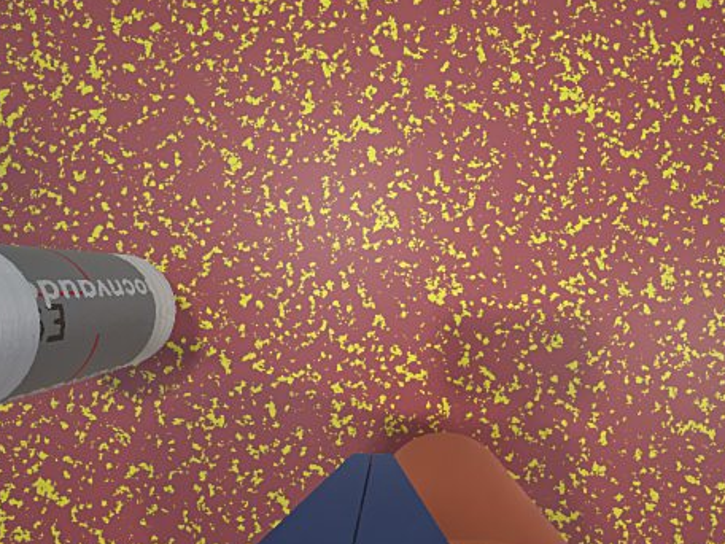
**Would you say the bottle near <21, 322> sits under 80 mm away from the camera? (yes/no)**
No.

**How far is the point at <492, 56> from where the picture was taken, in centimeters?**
19.3

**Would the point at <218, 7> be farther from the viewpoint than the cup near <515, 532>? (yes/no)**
Yes.

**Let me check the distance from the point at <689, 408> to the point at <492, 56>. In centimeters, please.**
19.2

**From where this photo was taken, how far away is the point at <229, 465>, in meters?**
0.208

